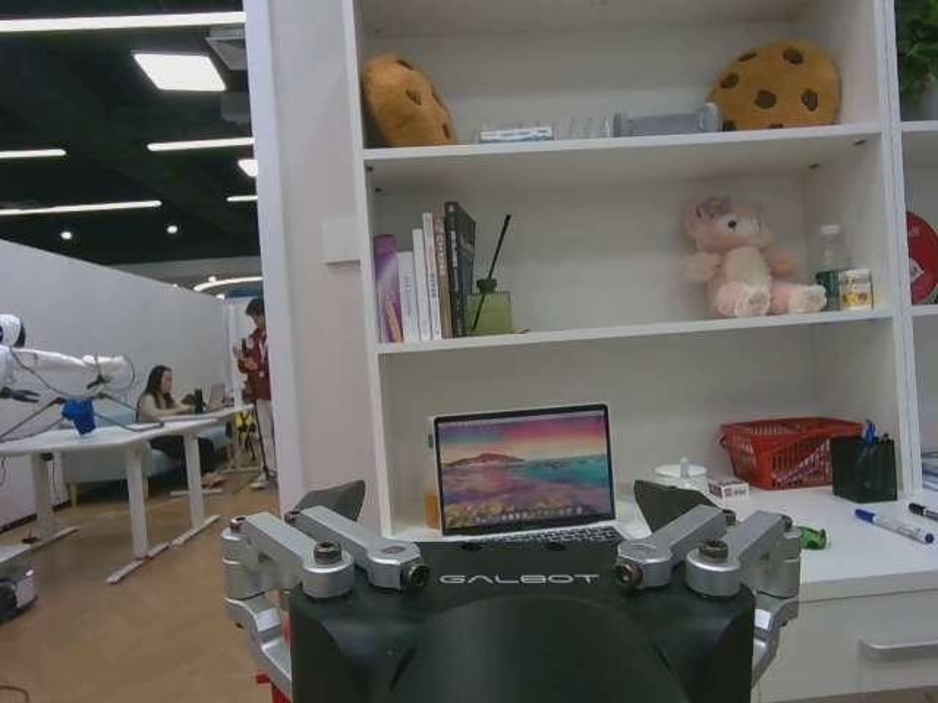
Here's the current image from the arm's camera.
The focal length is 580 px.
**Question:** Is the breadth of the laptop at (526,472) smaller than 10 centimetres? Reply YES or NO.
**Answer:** NO

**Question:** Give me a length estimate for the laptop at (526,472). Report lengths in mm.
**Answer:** Around 297 millimetres

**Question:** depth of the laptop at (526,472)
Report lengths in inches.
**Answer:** Around 38.4 inches

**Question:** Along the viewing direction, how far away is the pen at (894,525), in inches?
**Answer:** Around 34.2 inches

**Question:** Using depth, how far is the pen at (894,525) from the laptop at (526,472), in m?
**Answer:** Around 0.563 metres

